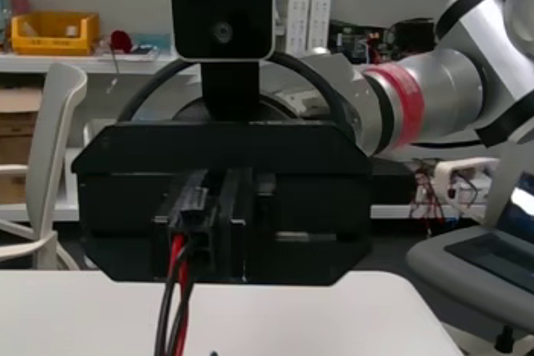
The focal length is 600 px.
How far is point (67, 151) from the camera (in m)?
2.731
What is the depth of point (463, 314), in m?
2.104
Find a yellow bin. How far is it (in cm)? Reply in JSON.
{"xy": [35, 34], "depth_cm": 259.0}
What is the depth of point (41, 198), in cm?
123.9
